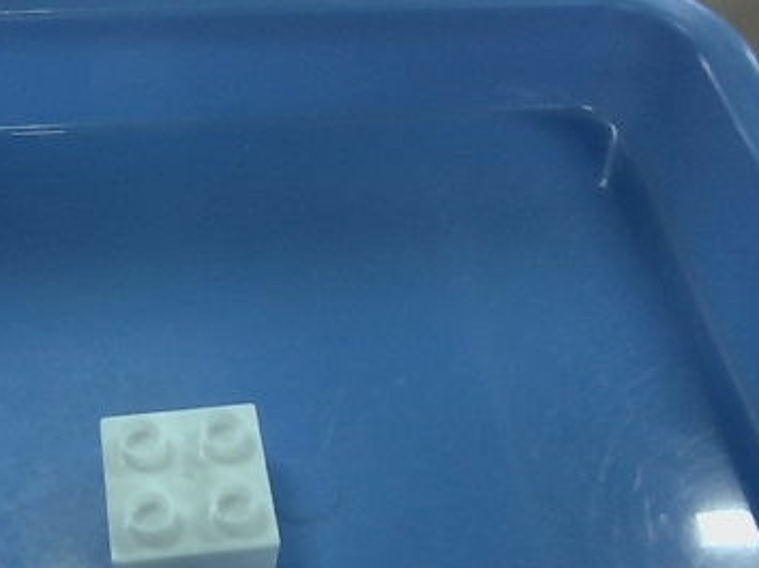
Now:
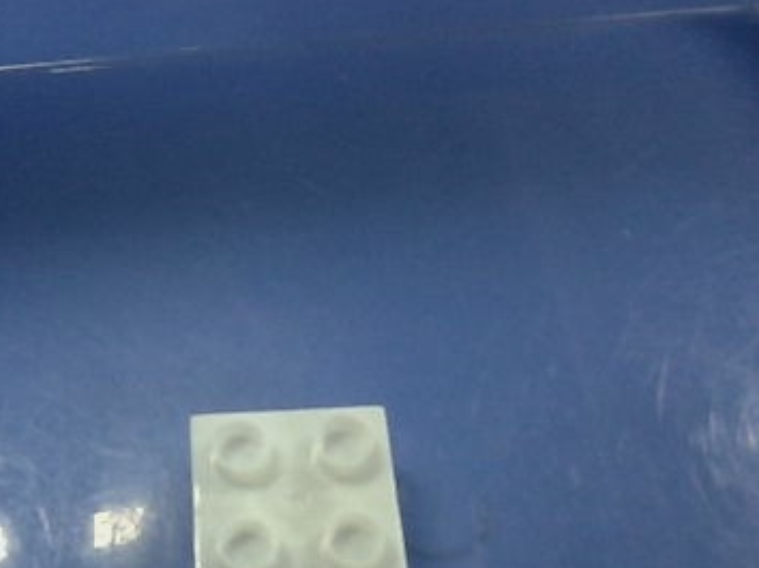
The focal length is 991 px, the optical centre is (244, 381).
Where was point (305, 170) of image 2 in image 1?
[211, 220]
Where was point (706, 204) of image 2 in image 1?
[531, 257]
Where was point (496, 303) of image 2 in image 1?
[358, 328]
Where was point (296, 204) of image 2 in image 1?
[202, 247]
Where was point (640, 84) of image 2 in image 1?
[486, 162]
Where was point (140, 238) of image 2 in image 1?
[72, 269]
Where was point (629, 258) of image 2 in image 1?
[467, 297]
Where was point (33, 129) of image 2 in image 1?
out of view
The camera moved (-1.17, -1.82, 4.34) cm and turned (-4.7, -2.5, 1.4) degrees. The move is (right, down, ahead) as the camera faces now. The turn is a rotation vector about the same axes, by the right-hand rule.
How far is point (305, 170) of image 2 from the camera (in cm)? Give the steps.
Match in image 1: (211, 220)
Lens distortion: small
Without the rotation = (211, 220) rotated by (4.7, 2.5, -1.4) degrees = (249, 136)
Parallax in x = 249 − 305 = -56 px
Pixels from centre = 249 − 244 = 5 px
Depth = (focal length × move right − pixels from centre × move ahead) ÷ parallax = (991 × (-1.17) − 5 × 4.34) ÷ (-56) = (-1159.47 − 21.7) ÷ (-56) = -1181.17 ÷ (-56) = 21.1 cm
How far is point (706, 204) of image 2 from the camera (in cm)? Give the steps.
Match in image 1: (531, 257)
Lens distortion: small
Without the rotation = (531, 257) rotated by (4.7, 2.5, -1.4) degrees = (579, 163)
Parallax in x = 579 − 706 = -127 px
Pixels from centre = 579 − 244 = 335 px
Depth = (focal length × move right − pixels from centre × move ahead) ÷ parallax = (991 × (-1.17) − 335 × 4.34) ÷ (-127) = (-1159.47 − 1453.9) ÷ (-127) = -2613.37 ÷ (-127) = 20.6 cm
